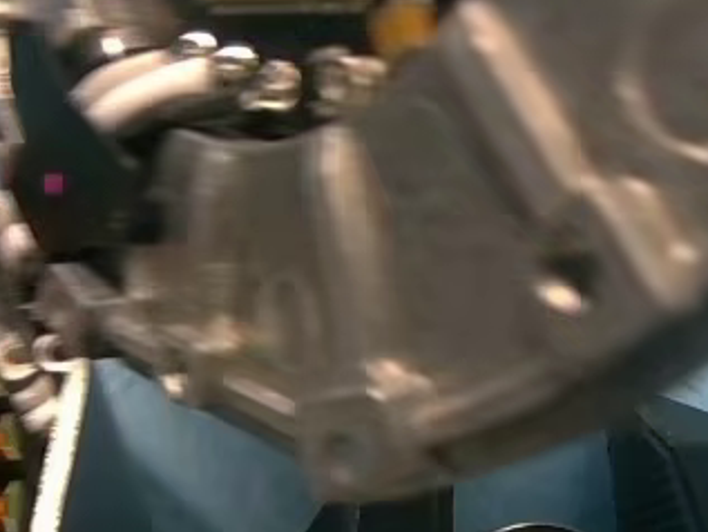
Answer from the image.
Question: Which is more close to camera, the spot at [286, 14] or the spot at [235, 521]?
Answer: The spot at [286, 14].

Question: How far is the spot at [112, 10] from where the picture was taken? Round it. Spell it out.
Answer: Eight centimetres.

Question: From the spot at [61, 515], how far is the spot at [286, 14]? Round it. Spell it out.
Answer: Four centimetres.

